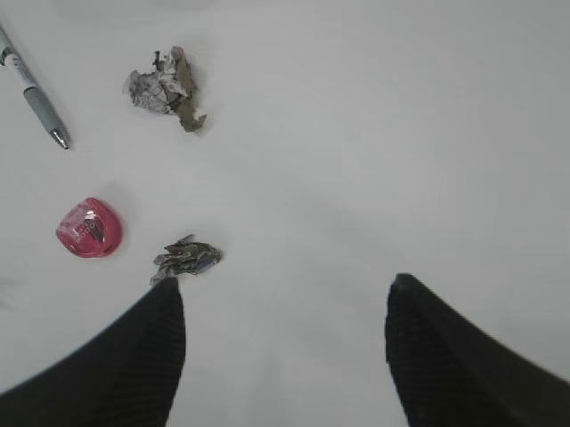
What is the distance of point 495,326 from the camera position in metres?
0.292

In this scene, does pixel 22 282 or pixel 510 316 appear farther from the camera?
pixel 22 282

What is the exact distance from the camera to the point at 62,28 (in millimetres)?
348

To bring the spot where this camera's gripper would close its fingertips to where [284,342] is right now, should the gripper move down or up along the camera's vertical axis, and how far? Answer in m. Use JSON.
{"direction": "down", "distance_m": 0.076}

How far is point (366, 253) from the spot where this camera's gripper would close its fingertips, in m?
0.192

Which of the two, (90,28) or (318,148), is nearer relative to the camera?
(318,148)

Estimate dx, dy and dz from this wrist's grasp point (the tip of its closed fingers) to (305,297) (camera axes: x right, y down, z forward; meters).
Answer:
(0.014, 0.045, 0.185)

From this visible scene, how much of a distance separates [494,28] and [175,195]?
258mm

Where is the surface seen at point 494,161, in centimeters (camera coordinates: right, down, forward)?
(14.2, -2.4, 30.2)

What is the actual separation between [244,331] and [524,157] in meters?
0.227

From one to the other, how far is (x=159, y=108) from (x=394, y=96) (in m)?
0.171

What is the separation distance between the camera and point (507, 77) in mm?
307

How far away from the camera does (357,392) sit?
0.973 feet

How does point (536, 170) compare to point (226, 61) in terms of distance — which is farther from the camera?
point (226, 61)

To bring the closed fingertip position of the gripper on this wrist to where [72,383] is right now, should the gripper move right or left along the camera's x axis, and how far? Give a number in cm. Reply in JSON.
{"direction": "left", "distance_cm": 3.3}

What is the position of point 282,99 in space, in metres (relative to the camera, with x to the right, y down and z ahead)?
(-0.003, -0.072, 0.322)

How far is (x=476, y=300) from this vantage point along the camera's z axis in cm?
29.4

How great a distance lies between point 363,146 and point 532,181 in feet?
0.376

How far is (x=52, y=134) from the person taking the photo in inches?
12.96

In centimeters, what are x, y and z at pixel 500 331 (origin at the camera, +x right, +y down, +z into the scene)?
(14.1, 8.9, 29.1)

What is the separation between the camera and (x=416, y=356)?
0.312ft

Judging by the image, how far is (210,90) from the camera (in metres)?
0.329

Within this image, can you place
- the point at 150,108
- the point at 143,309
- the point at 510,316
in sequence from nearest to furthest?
the point at 143,309
the point at 510,316
the point at 150,108

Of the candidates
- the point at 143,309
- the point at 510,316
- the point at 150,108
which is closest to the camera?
the point at 143,309

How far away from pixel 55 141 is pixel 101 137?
36 mm

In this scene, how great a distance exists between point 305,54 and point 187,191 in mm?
133

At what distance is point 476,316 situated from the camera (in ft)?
0.963
